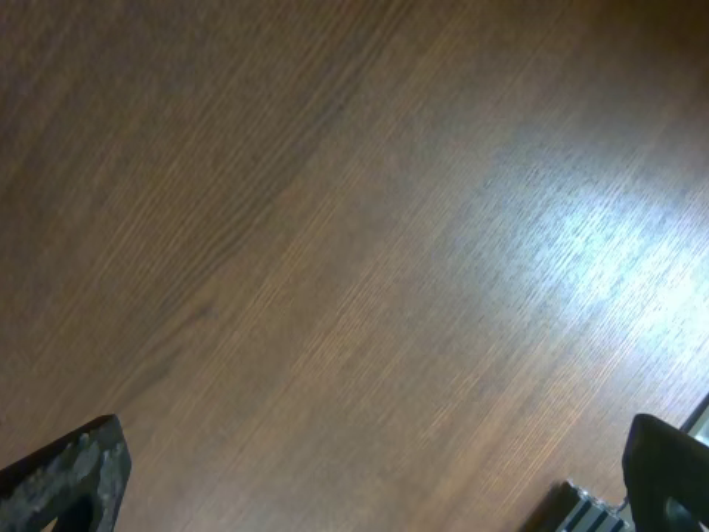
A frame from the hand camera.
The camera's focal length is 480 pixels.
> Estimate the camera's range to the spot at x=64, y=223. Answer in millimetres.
Around 296 millimetres
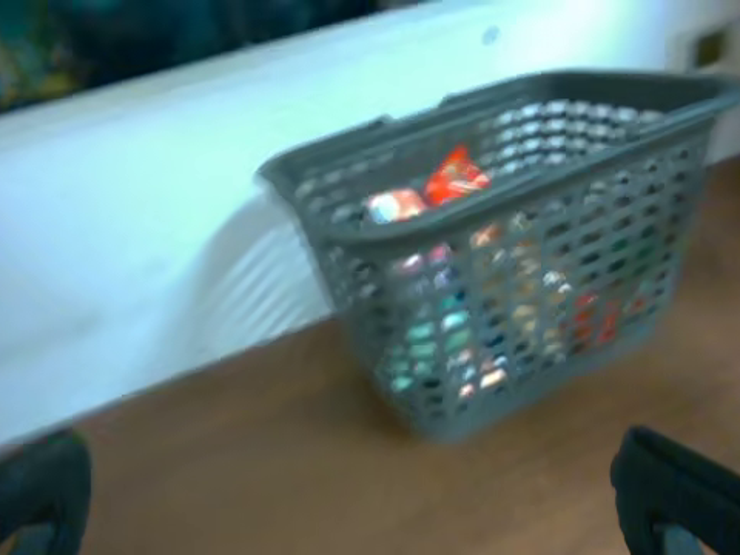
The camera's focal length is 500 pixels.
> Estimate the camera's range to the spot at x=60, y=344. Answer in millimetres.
Around 652 millimetres
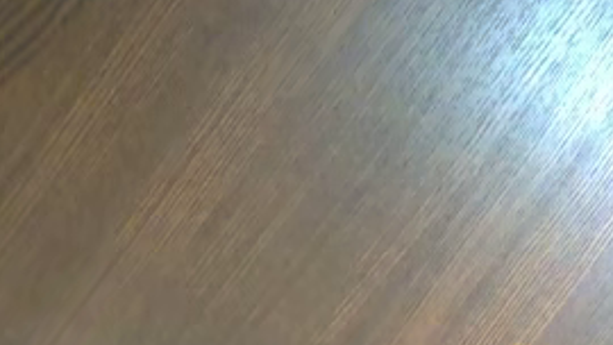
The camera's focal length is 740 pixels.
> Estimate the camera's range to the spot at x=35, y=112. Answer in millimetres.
Around 305 millimetres
